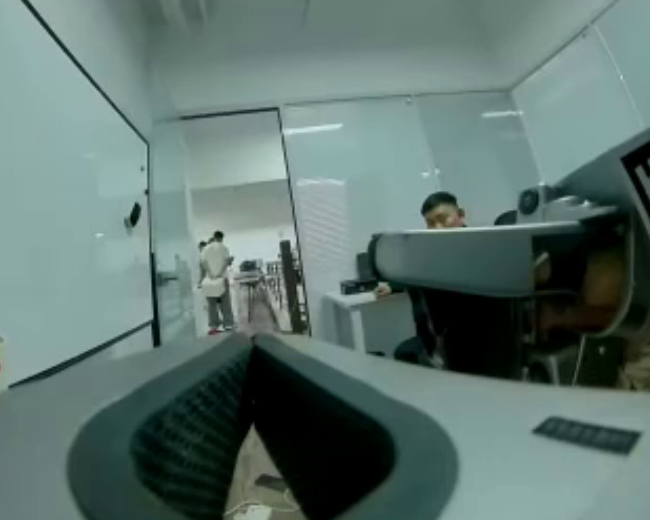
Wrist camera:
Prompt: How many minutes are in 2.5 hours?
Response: There are 150 minutes in 2.5 hours.

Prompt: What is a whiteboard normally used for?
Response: Writing and drawing with markers

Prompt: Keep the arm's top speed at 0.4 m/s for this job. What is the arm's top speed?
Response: The arm's top speed is 0.4 m/s.

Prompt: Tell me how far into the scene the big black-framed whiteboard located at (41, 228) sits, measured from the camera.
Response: It's about 54 cm away.

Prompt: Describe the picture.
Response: A wide-angle view of a pale room with a whiteboard on the left, a person sitting partly hidden behind a grey surface on the right, and people standing beyond a doorway.

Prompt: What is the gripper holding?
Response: Nothing that can be seen

